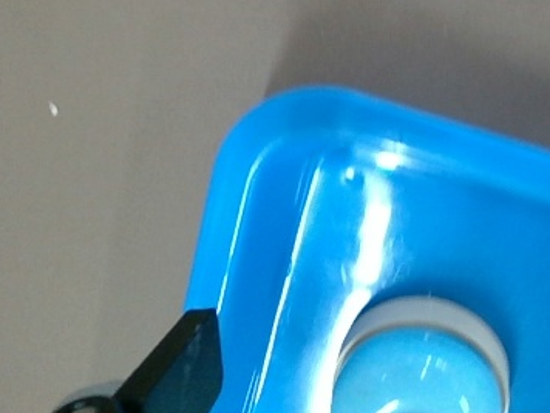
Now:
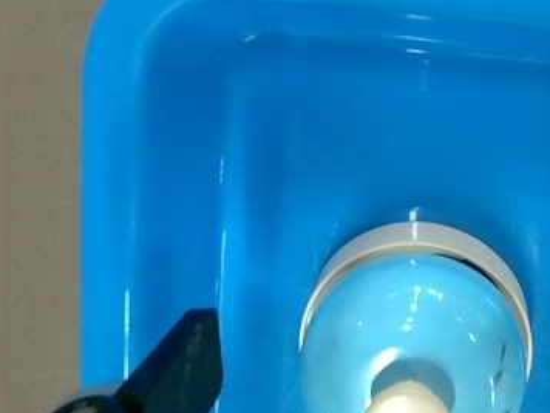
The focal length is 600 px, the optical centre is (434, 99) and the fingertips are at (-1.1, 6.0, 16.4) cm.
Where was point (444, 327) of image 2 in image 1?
[444, 392]
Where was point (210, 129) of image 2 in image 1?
[290, 210]
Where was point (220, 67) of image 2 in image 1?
[306, 174]
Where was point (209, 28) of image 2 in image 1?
[306, 146]
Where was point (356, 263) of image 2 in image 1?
[384, 327]
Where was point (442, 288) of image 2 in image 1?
[445, 361]
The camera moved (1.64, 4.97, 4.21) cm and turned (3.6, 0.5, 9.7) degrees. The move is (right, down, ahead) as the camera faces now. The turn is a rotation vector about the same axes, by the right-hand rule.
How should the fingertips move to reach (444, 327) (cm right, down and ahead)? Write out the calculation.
Match in image 1: (444, 392)
Lens distortion: small
Without the rotation = (444, 392) rotated by (-3.6, -0.5, -9.7) degrees = (493, 434)
Shift in y = 434 - 327 = 107 px
Pixels from centre = 434 - 99 = 335 px
Depth = (focal length * move down - pixels from centre * move ahead) / shift = (600 * 4.97 - 335 * 4.21) / 107 = (2982 - 1410.35) / 107 = 1571.65 / 107 = 14.7 cm
Right of the camera = (x - centre x) * depth / focal length = (444 - 434) * 14.7 / 600 = 0.2 cm
Down from the camera = (y - centre y) * depth / focal length = (327 - 99) * 14.7 / 600 = 5.6 cm
Offset = (right, down, depth) - fingertips = (0.2, 5.6, 14.7) - (-1.1, 6.0, 16.4) = (1.3, -0.4, -1.7) cm
Would closing now pinch that exact spot? yes
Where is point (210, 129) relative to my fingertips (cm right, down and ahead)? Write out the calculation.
Match in image 1: (290, 210)
Lens distortion: small
Without the rotation = (290, 210) rotated by (-3.6, -0.5, -9.7) degrees = (307, 273)
Shift in y = 273 - 129 = 144 px
Pixels from centre = 273 - 99 = 174 px
Depth = (focal length * move down - pixels from centre * move ahead) / shift = (600 * 4.97 - 174 * 4.21) / 144 = (2982 - 732.54) / 144 = 2249.46 / 144 = 15.6 cm
Right of the camera = (x - centre x) * depth / focal length = (210 - 434) * 15.6 / 600 = -5.8 cm
Down from the camera = (y - centre y) * depth / focal length = (129 - 99) * 15.6 / 600 = 0.8 cm
Offset = (right, down, depth) - fingertips = (-5.8, 0.8, 15.6) - (-1.1, 6.0, 16.4) = (-4.7, -5.2, -0.8) cm
Would closing now pinch that exact spot? no
